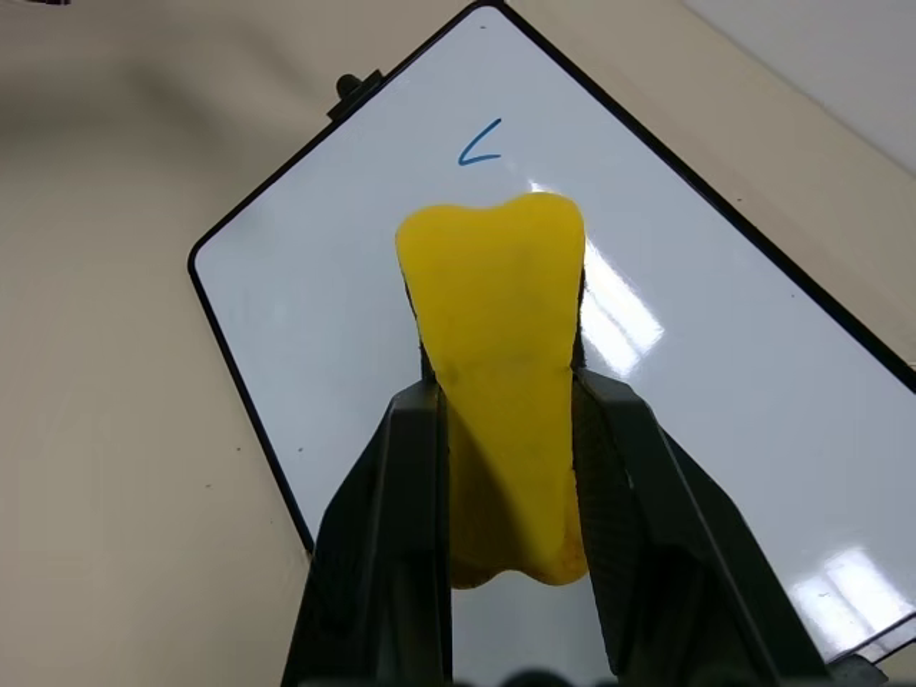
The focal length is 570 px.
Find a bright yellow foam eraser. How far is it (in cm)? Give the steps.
Pixel: (491, 275)
Edge pixels: (489, 209), (500, 570)
Size in pixels = sqrt((500 - 489)^2 + (570 - 209)^2) = 361 px
Actual size ≈ 6.0 cm
Distance from the camera = focal length * actual size / size in pixels = 570 * 6.0 / 361 = 9.5 cm
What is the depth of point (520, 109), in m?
0.243
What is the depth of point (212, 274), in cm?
28.4
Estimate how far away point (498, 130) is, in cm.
24.4
